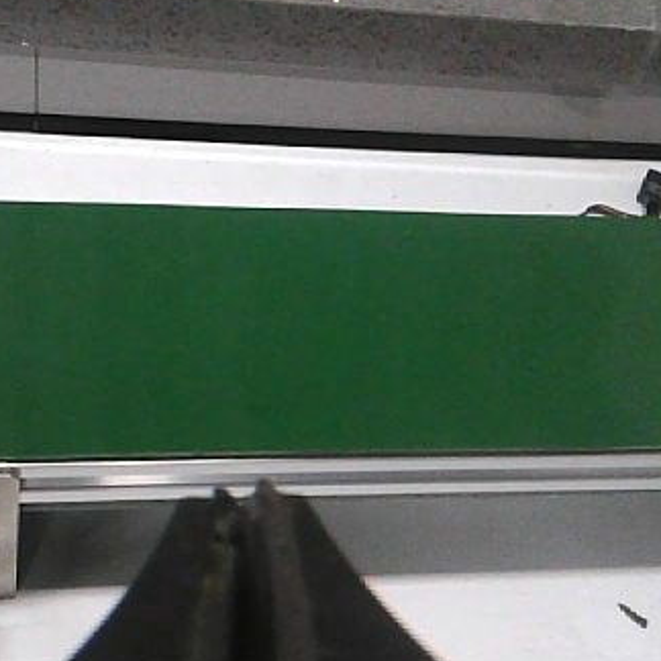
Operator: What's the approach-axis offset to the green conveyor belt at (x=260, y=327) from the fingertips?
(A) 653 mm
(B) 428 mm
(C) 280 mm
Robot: C
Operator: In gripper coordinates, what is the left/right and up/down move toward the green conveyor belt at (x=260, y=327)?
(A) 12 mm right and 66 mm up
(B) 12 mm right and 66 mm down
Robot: B
